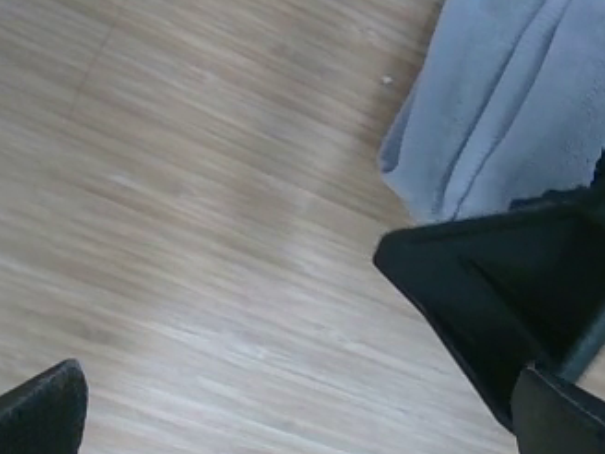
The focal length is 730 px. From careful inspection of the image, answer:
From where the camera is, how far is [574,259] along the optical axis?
7.37 inches

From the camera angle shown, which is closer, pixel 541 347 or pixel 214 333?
pixel 541 347

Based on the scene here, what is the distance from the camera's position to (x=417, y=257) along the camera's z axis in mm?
225

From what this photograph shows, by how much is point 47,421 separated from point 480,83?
9.80 inches

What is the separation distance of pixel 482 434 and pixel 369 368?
6.8 cm

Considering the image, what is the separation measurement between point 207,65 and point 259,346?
4.67 inches

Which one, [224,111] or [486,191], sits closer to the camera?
[224,111]

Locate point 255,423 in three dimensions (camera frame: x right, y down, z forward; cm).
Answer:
(-2.1, 8.7, 31.7)

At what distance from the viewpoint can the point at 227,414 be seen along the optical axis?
31.4 cm

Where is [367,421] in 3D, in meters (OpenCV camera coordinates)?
(0.030, 0.090, 0.327)

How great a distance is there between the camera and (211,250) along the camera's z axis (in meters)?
0.30

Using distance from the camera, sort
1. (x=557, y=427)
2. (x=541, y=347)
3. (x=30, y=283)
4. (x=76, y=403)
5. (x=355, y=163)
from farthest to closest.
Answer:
(x=355, y=163) → (x=30, y=283) → (x=541, y=347) → (x=76, y=403) → (x=557, y=427)

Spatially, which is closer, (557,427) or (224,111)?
(557,427)

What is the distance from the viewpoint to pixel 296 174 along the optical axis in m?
0.31

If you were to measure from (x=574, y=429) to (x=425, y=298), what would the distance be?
0.11 metres

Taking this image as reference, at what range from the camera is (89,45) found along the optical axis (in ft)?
0.95

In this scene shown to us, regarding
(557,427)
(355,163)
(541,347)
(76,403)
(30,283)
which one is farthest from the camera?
(355,163)

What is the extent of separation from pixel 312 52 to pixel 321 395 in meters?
0.15

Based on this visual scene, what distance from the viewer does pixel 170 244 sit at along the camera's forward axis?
0.990 ft

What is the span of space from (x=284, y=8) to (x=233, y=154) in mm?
62

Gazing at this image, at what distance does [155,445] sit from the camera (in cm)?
30.9

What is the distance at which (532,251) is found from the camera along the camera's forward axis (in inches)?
7.71

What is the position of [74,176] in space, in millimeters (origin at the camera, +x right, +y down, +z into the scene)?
(-90, -20, 292)
